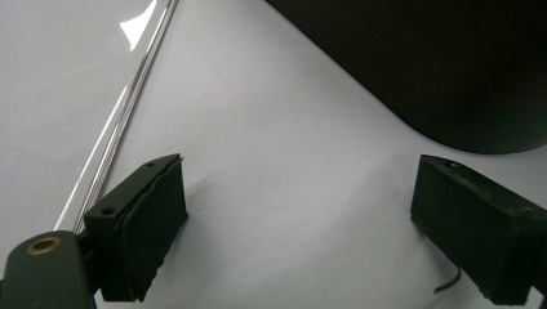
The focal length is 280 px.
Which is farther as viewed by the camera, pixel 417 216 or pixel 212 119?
pixel 212 119

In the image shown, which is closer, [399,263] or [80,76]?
[399,263]

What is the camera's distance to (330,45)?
132 mm

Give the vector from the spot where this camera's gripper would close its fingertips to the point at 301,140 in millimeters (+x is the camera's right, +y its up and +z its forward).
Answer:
(2, 13, 4)

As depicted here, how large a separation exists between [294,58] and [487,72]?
0.266 ft

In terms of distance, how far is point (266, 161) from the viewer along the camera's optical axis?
113mm

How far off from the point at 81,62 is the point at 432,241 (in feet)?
0.56

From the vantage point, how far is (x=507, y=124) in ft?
0.30

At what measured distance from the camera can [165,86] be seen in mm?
132

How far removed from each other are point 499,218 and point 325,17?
0.334ft

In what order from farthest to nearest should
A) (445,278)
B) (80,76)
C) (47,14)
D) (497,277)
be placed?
1. (47,14)
2. (80,76)
3. (445,278)
4. (497,277)

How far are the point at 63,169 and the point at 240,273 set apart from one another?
83 mm

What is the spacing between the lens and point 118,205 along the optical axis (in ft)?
0.20

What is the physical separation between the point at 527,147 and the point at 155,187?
5.13 inches

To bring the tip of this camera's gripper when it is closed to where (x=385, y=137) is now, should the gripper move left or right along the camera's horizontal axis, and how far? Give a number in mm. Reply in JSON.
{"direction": "right", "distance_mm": 37}

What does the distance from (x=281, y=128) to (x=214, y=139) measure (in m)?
0.03

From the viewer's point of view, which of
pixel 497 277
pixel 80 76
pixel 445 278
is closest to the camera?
pixel 497 277

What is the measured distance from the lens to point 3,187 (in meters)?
0.11

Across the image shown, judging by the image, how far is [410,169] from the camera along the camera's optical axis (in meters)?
0.11

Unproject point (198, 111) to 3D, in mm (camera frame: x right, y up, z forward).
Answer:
(-34, 19, 125)

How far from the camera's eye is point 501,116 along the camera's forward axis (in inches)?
3.55

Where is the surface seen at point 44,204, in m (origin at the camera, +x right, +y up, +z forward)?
(-0.087, -0.019, 0.105)

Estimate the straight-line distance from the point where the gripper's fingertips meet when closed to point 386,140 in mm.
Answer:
40

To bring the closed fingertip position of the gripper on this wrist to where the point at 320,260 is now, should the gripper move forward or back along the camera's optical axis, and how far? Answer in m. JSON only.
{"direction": "back", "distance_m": 0.018}

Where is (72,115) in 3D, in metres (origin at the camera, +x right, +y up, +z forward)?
(-0.090, 0.018, 0.124)

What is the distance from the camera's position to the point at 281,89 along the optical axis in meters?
0.13

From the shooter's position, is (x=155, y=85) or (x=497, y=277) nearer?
(x=497, y=277)
